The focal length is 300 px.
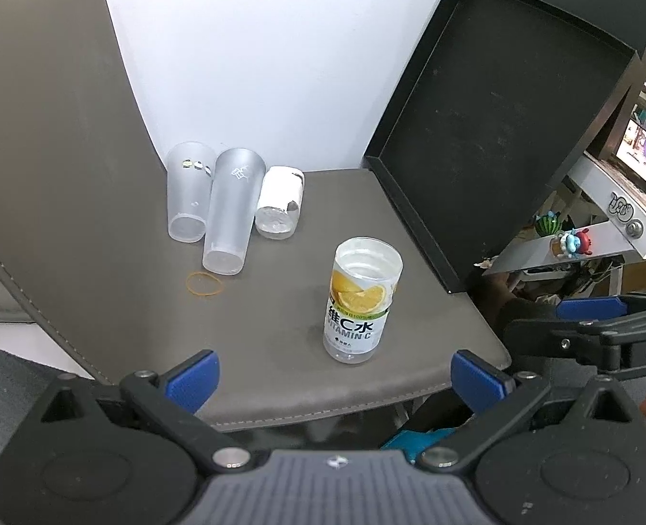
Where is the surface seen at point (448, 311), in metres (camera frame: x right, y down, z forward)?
(0.202, 0.079, 0.452)

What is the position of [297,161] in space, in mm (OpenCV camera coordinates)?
(-60, -234, 672)

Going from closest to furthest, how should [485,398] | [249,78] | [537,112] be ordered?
[485,398], [537,112], [249,78]

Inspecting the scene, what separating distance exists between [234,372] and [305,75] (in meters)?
0.531

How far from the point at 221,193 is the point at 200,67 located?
0.838ft

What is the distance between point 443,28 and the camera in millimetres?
420

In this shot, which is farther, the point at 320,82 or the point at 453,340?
the point at 320,82

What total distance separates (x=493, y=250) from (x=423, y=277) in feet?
0.446

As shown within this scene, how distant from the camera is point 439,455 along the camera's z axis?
5.2cm

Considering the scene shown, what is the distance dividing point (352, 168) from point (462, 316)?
0.451 metres

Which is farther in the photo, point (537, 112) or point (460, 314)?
point (460, 314)

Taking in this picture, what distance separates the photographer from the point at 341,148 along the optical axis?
67.4 cm

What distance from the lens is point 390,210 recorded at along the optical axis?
2.039ft

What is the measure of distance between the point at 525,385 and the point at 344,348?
26.7cm

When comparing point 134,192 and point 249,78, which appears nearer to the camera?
point 134,192

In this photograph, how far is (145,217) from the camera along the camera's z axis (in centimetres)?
42.3

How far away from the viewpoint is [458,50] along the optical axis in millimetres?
402

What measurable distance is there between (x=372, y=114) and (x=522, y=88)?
0.368 meters

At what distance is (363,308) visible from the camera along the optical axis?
0.941ft

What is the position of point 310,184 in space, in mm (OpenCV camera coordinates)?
(-28, -168, 639)

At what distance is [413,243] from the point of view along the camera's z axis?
558 millimetres

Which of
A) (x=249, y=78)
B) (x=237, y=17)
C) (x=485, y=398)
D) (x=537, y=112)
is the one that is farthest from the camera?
(x=249, y=78)

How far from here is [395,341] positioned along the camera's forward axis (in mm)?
402
